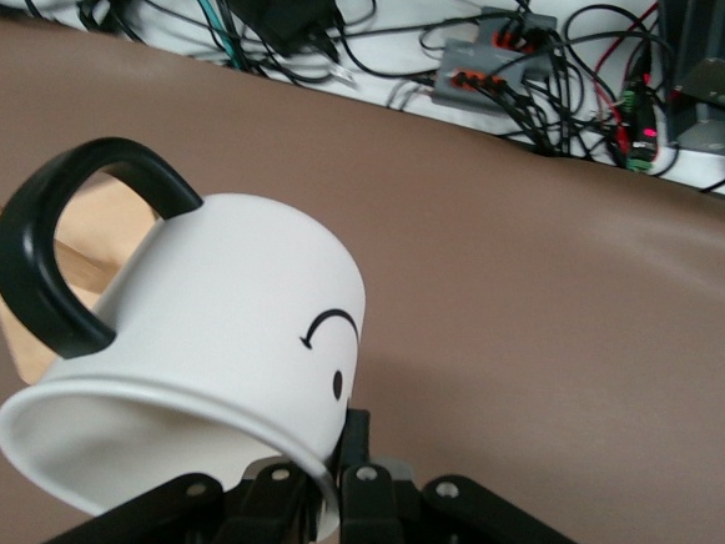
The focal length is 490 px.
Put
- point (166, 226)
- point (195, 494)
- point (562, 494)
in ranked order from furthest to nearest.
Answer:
point (562, 494) → point (166, 226) → point (195, 494)

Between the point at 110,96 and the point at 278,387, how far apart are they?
1.692 ft

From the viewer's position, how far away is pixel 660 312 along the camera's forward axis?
0.517 m

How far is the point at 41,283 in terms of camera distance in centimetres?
10.4

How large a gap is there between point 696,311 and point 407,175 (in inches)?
13.76

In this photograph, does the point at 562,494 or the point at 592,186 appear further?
the point at 592,186

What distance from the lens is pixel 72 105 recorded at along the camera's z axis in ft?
1.686

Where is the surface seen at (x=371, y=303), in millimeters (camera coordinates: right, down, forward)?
(9, 32, 491)

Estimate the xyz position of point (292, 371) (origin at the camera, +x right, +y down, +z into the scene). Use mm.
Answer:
(-19, 27, 132)

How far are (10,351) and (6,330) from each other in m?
0.020

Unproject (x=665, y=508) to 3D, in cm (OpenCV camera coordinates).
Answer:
(29.7, 23.2, 46.7)

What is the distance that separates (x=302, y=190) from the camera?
515mm

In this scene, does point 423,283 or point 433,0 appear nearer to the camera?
point 423,283

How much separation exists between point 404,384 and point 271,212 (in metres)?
0.342

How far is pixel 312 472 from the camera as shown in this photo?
0.407 feet

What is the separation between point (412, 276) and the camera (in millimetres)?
502

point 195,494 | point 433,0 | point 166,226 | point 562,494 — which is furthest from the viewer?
point 433,0

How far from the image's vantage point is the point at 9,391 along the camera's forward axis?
44.0cm

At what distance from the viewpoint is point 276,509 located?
10.1 centimetres

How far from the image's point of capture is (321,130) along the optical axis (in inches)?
21.01

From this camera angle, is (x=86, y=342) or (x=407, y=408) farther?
(x=407, y=408)

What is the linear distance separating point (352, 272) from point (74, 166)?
98 millimetres

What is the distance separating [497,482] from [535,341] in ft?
0.473
